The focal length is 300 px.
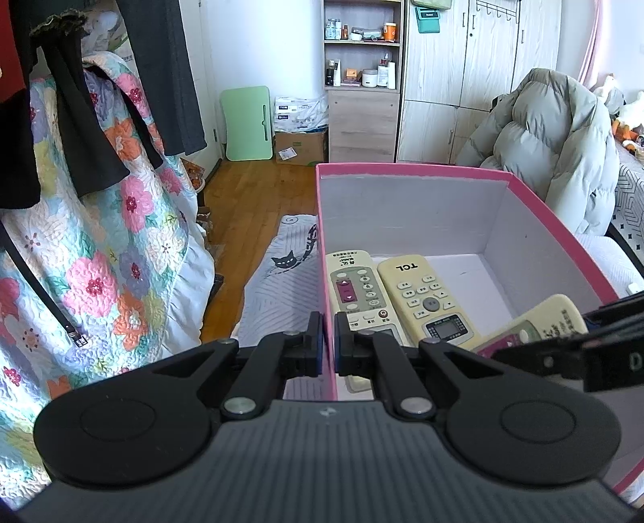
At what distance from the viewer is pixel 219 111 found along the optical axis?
200.6cm

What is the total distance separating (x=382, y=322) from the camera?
0.771 ft

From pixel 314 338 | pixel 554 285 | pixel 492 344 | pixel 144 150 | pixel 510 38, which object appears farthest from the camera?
pixel 510 38

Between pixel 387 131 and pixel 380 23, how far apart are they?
76.0cm

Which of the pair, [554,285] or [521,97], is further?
[521,97]

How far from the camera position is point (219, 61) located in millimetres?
1769

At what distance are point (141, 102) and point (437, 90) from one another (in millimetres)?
1621

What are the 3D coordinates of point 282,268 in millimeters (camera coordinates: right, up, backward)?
(-42, -21, -298)

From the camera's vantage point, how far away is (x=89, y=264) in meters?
0.497

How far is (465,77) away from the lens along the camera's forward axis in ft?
4.910

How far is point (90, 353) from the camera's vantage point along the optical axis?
1.720 feet

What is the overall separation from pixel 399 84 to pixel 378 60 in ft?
0.791

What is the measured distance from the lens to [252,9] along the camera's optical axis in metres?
1.505

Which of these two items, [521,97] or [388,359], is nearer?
[388,359]

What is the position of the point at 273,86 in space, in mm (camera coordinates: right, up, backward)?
(-371, 1147, -1897)

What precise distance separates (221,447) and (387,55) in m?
2.079

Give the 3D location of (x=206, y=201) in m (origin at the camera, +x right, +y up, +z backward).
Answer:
(-0.749, 0.293, -1.785)

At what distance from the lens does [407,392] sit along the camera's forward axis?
6.3cm

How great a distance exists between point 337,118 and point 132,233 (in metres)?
1.444

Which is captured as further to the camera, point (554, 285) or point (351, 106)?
point (351, 106)

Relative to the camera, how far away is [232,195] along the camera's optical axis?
1.841 metres

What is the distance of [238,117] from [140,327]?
1831 mm

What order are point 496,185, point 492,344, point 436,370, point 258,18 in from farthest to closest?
point 258,18
point 496,185
point 492,344
point 436,370
